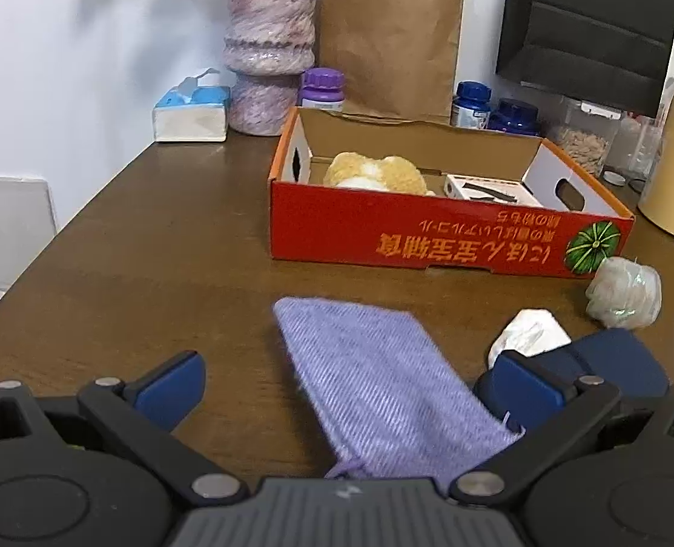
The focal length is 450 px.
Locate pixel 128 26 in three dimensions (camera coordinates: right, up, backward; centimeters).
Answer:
(-36.0, 41.1, -62.5)

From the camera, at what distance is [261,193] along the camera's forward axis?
46.9cm

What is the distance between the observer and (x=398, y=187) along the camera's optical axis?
41.3 cm

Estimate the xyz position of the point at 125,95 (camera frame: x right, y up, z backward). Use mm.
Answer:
(-380, 309, -697)

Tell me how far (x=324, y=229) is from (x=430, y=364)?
14.8 cm

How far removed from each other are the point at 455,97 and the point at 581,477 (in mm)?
680

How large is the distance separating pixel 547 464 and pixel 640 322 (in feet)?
1.01

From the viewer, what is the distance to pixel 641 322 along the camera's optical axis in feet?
0.98

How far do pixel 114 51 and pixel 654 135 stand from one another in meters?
1.00

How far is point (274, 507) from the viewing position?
57mm

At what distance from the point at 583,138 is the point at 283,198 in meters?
0.52

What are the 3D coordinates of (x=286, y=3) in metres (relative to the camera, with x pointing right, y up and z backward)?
(-0.068, 0.346, -0.507)

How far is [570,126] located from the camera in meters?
0.59

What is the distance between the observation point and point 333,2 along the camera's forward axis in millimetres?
562

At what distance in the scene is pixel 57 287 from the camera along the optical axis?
30.8 cm

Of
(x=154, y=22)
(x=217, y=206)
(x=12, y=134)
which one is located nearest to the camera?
(x=217, y=206)

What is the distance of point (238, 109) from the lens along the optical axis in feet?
2.00

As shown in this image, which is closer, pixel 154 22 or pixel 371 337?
pixel 371 337

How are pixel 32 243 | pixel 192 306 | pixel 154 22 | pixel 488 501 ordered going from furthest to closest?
pixel 32 243 → pixel 154 22 → pixel 192 306 → pixel 488 501

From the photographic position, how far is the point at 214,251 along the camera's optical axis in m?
0.37

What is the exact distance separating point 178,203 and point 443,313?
28.0cm

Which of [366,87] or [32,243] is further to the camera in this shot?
[32,243]

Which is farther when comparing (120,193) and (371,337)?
(120,193)
